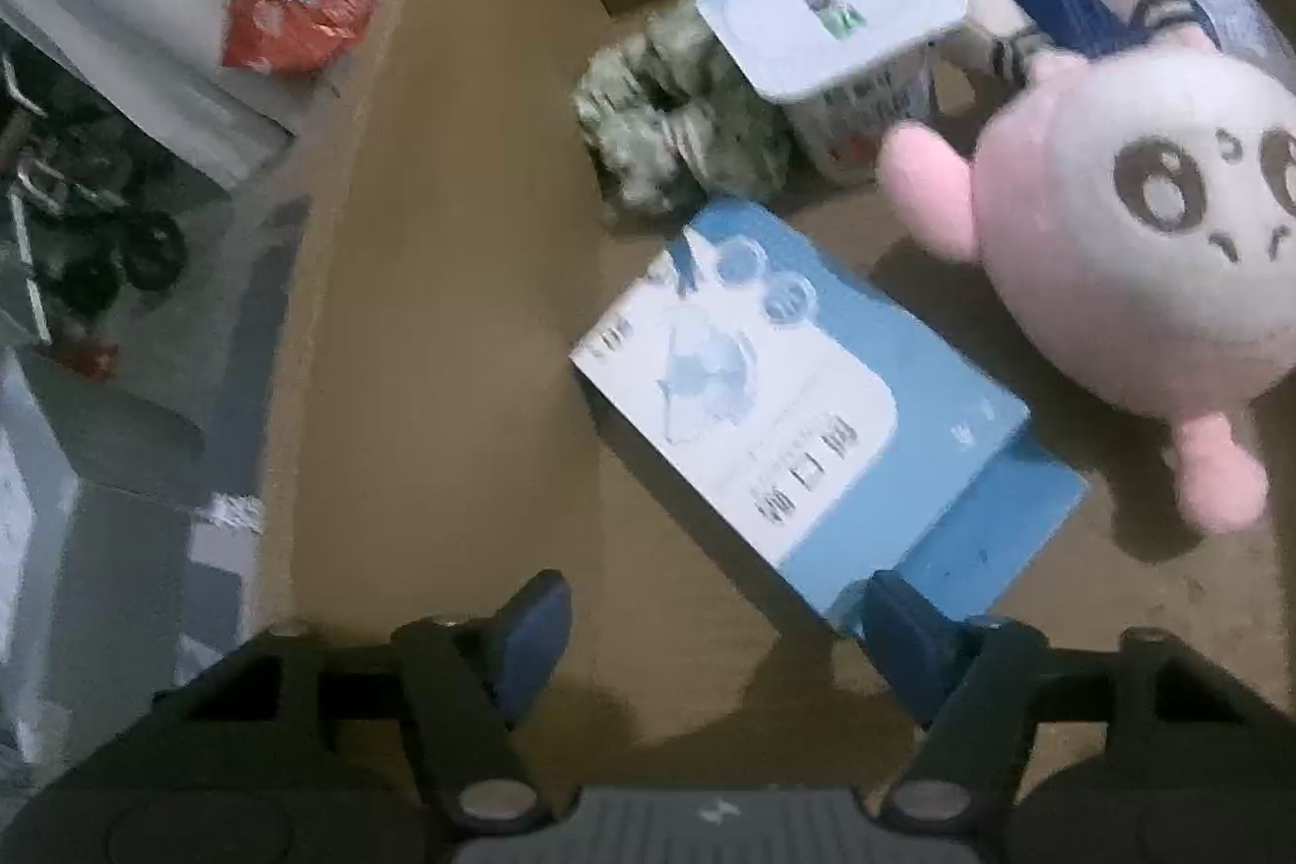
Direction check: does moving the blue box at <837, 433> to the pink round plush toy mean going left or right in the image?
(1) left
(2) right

(2) right

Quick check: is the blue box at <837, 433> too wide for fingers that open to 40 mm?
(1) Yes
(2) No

(1) Yes

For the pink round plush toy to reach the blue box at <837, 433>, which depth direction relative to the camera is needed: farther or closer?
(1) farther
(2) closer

(1) farther

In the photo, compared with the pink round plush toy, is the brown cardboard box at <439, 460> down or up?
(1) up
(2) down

(2) down

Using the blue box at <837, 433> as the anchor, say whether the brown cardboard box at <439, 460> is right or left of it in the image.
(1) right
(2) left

(2) left

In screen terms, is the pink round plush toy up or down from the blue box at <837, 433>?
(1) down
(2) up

(2) up

